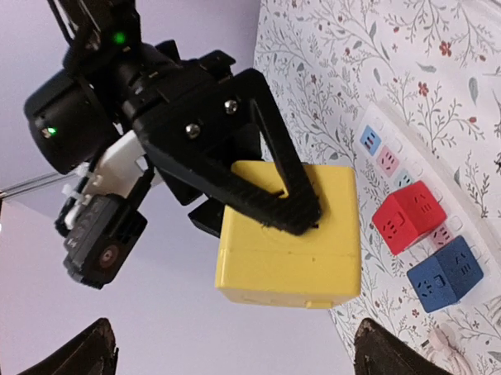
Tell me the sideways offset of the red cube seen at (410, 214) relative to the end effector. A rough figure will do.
Right: 19 cm.
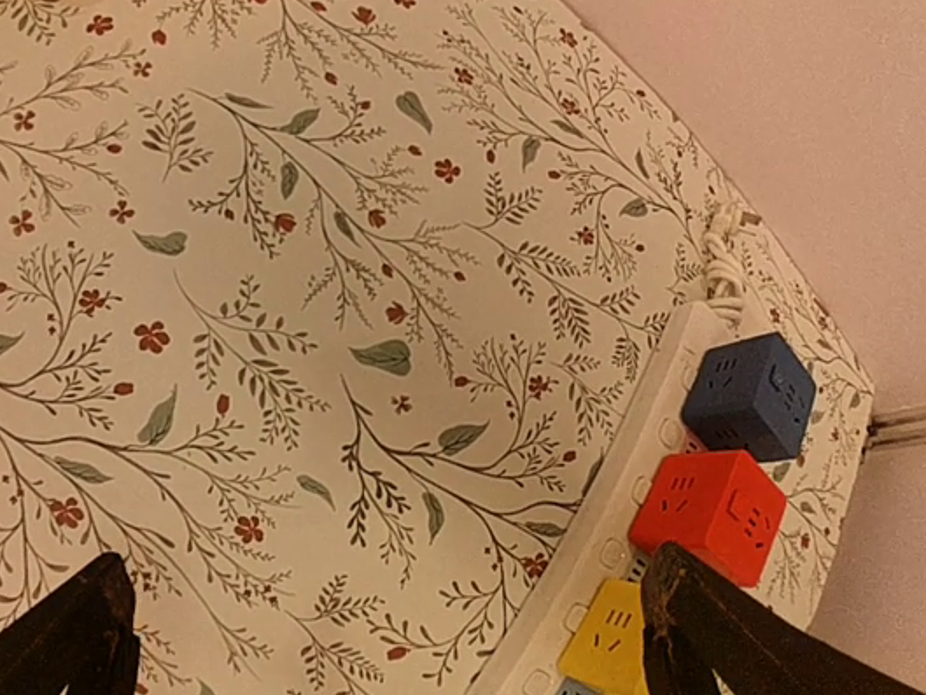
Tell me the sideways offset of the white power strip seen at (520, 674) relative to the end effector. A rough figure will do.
Right: 7 cm.
